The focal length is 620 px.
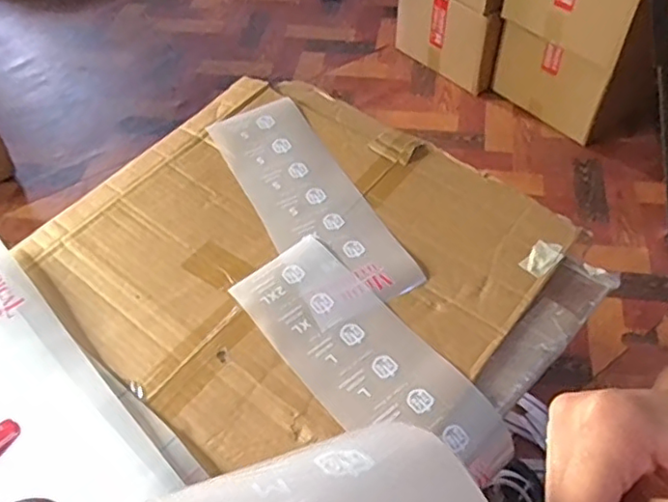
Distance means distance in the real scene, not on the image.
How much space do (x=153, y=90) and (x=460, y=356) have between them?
1.441 meters

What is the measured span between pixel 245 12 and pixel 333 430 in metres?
1.655

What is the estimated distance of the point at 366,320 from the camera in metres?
0.604

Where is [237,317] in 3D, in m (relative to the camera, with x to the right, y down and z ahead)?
(-0.095, 0.065, 0.610)

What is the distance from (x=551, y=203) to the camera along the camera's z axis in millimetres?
1416

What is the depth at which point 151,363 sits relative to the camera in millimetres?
585

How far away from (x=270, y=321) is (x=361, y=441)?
1.181ft

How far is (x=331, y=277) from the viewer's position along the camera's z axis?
2.089 feet

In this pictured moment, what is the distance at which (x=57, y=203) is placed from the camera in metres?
1.424

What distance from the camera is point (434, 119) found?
160.7 cm

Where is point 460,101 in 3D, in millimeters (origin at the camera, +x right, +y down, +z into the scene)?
(334, -393, 1627)

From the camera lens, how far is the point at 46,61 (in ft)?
6.180

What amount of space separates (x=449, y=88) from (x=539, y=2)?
350mm

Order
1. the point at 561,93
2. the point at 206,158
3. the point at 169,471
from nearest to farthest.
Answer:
the point at 169,471
the point at 206,158
the point at 561,93

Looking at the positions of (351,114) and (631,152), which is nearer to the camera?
(351,114)

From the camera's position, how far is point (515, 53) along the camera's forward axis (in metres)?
1.521

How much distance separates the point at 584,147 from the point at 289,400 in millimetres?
1218

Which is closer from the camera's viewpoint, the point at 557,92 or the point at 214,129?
the point at 214,129

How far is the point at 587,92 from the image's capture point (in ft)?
4.654

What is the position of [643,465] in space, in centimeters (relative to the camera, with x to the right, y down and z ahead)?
(12.1, 8.4, 24.2)

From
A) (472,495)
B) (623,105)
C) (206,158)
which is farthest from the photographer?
(623,105)

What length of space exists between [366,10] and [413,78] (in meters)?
0.406

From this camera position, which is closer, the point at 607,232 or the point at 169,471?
the point at 169,471
